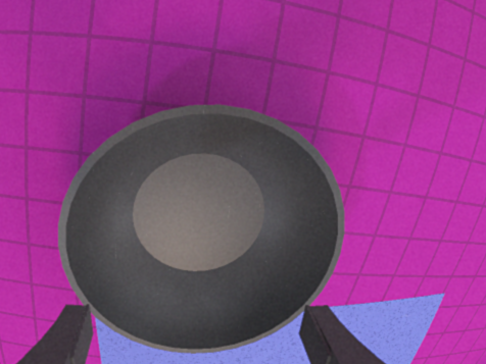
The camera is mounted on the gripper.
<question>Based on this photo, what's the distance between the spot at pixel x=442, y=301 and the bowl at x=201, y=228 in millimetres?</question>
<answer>179 millimeters</answer>
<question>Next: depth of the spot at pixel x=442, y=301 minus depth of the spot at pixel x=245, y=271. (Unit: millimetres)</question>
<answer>52 millimeters</answer>
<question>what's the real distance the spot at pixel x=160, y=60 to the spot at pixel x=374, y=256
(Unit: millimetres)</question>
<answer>151 millimeters</answer>
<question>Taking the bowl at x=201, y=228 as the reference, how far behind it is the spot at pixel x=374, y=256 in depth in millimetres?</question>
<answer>31 millimeters</answer>
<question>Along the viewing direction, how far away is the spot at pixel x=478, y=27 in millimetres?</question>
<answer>168 millimeters</answer>
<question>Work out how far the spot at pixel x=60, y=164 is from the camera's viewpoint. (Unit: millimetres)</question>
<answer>157 millimeters</answer>
